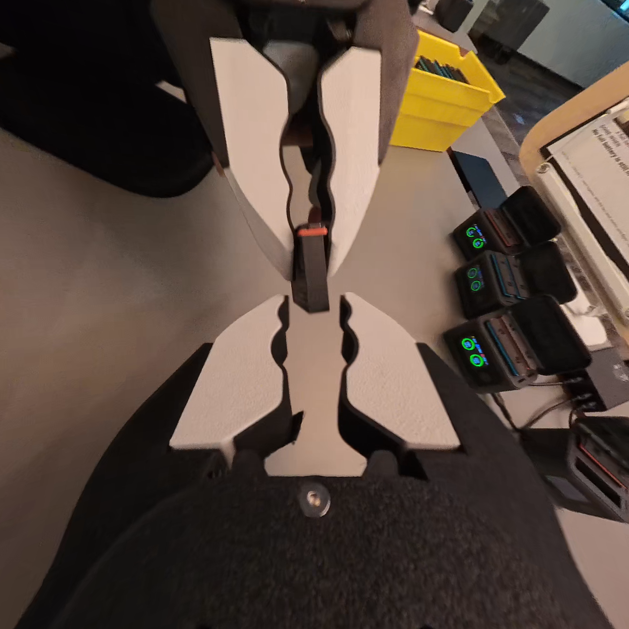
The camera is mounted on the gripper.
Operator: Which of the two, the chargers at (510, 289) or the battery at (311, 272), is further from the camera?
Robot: The chargers.
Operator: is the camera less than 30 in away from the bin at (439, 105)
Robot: Yes.
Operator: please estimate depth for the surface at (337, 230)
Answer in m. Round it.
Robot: ~0.12 m.
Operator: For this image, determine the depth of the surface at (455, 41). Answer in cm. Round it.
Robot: ~57 cm.
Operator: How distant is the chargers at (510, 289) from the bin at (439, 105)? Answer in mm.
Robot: ~281 mm.
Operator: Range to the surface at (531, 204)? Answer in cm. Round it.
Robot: ~33 cm.
